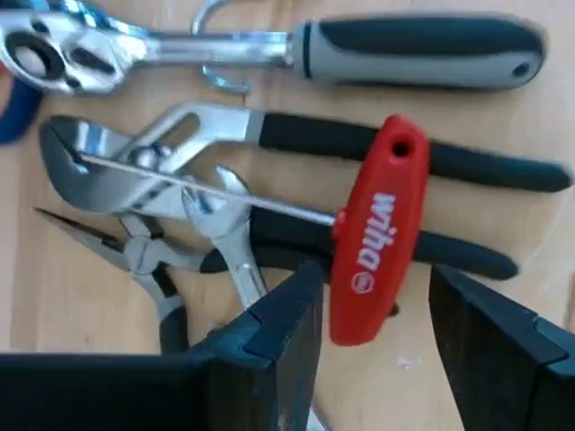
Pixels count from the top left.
Operator: I'd like the real length of the red T-handle key, please. In inches, please. Round it. Format: JSON
Robot: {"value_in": 3}
Operator: Teleop here, how wide is the red T-handle key so I can set the jaws? In inches, please. Round it. Format: JSON
Robot: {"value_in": 1}
